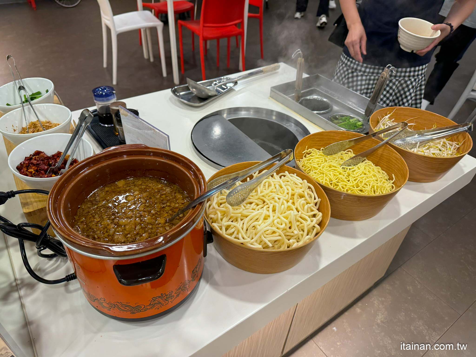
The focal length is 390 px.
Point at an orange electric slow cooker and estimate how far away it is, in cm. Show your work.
Position in the image: (139, 261)
Endpoints: (111, 148), (152, 317)
Size in the image = √((152 - 111)² + (317 - 148)²) = 174 px
Physical size ≈ 27.7 cm
Depth = focal length × physical size / size in the image = 390 × 27.7 / 174 = 62.1 cm
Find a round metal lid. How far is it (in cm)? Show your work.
Position in the image: (244, 135)
Endpoints: (192, 140), (308, 130)
Size in the image = √((308 - 192)² + (140 - 130)²) = 116 px
Physical size ≈ 34.0 cm
Depth = focal length × physical size / size in the image = 390 × 34.0 / 116 = 114.3 cm
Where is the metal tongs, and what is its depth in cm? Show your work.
Position in the image: (238, 176)
Endpoints: (167, 219), (292, 154)
Size in the image = √((292 - 167)² + (219 - 154)²) = 141 px
Physical size ≈ 27.0 cm
Depth = focal length × physical size / size in the image = 390 × 27.0 / 141 = 74.7 cm
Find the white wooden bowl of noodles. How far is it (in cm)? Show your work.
Position in the image: (267, 228)
Endpoints: (213, 241), (328, 200)
Size in the image = √((328 - 213)² + (241 - 200)²) = 122 px
Physical size ≈ 23.2 cm
Depth = focal length × physical size / size in the image = 390 × 23.2 / 122 = 74.2 cm
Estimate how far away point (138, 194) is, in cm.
68.8
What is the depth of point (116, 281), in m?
0.581
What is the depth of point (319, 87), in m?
1.336
